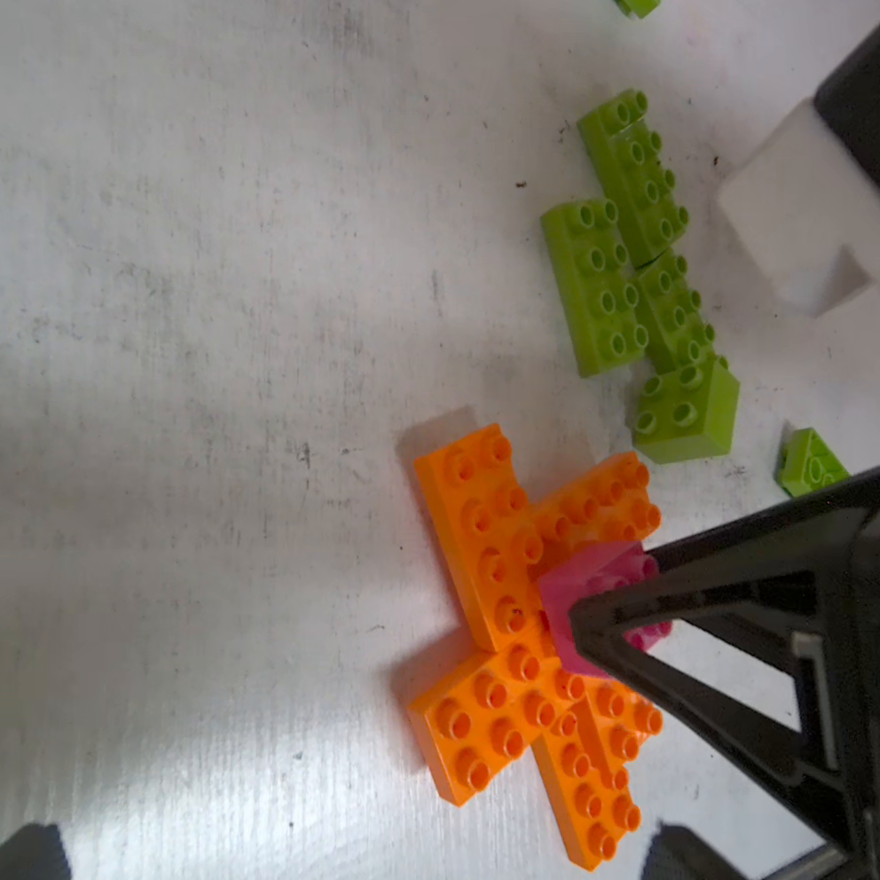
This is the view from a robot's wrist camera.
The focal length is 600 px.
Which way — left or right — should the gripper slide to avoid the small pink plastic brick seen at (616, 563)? Left
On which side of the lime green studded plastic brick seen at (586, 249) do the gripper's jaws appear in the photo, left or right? Left
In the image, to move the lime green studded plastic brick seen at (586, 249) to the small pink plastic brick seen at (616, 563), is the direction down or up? Down
